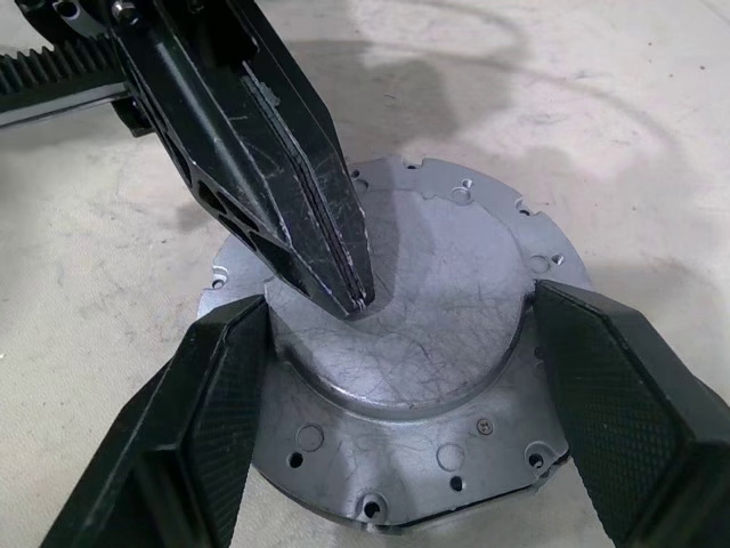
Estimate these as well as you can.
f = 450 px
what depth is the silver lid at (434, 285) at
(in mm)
about 100 mm
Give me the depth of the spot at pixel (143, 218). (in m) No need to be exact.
about 0.16 m
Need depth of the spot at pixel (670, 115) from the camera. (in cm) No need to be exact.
about 18 cm
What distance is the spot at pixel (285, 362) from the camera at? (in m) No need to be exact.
about 0.10 m
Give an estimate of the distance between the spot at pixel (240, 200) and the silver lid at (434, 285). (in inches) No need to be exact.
about 2 in
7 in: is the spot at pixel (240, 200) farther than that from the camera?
nope
